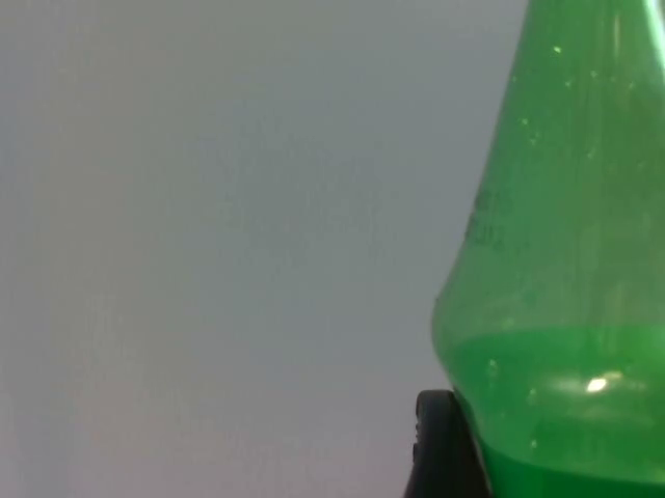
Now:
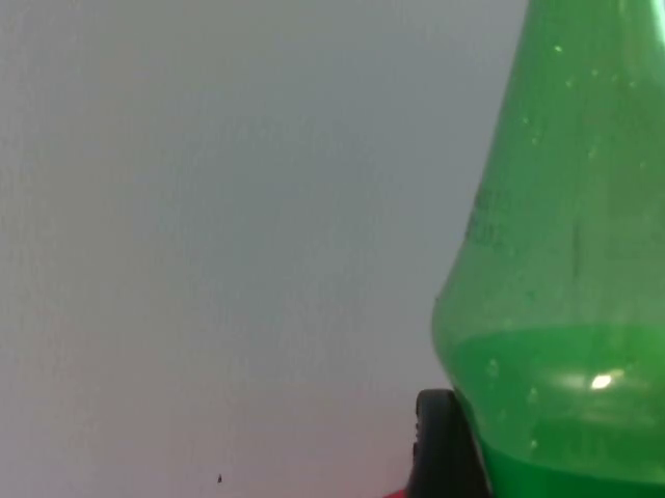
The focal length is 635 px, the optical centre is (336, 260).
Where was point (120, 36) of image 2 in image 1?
[217, 386]
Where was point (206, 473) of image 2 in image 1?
out of view
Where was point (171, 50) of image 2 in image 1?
[254, 380]
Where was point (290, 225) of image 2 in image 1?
[345, 480]
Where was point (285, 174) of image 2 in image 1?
[340, 441]
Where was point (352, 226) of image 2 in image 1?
[395, 462]
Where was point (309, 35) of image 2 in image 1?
[355, 324]
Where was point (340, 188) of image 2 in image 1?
[384, 434]
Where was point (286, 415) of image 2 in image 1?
out of view
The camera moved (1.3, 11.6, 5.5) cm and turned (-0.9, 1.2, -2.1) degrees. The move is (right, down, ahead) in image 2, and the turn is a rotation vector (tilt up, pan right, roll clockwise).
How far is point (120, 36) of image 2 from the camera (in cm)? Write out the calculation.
In image 1: (217, 386)
Lens distortion: small
Without the rotation = (217, 386) rotated by (0.9, -1.2, 2.1) degrees = (199, 371)
Shift in y = 371 − 36 = 335 px
Pixels from centre = 371 − 260 = 111 px
Depth = (focal length × move down − pixels from centre × move ahead) ÷ shift = (635 × 11.6 − 111 × 5.5) ÷ 335 = (7366 − 610.5) ÷ 335 = 6755.5 ÷ 335 = 20.2 cm
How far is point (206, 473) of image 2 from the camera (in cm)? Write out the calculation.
In image 1: out of view, so can't triangulate
Depth by eye ≈ 23.9 cm
